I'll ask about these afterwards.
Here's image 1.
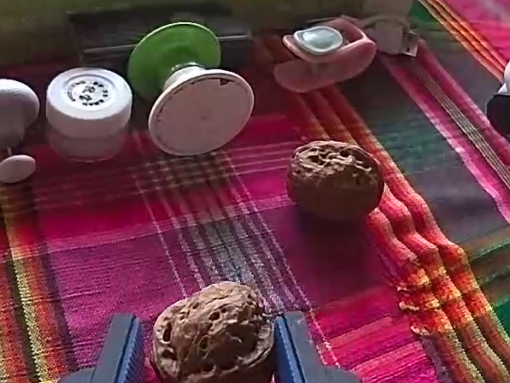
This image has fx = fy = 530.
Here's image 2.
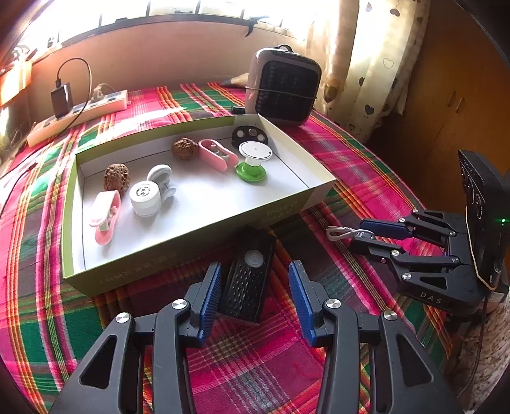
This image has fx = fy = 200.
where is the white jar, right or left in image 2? left
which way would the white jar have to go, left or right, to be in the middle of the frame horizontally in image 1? right
